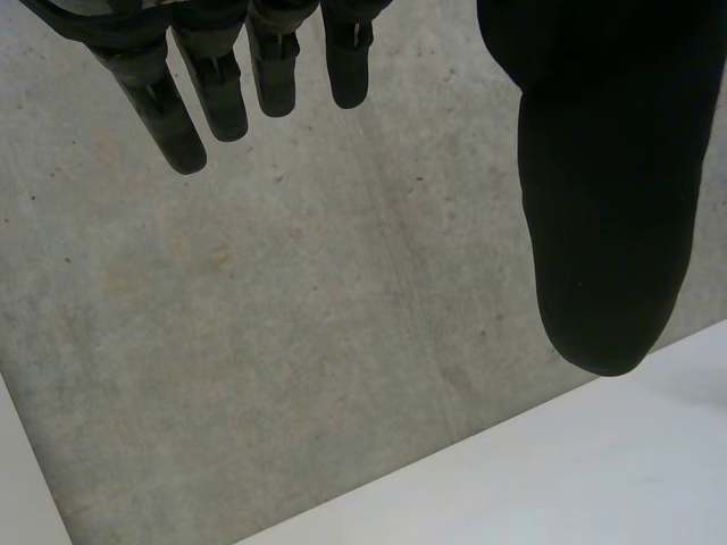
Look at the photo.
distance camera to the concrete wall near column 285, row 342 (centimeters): 66.7
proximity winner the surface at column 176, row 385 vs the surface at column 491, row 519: surface at column 491, row 519
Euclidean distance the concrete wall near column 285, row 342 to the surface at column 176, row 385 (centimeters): 16.5
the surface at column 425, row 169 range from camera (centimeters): 70.8
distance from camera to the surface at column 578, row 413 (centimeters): 68.8
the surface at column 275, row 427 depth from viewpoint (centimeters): 66.6
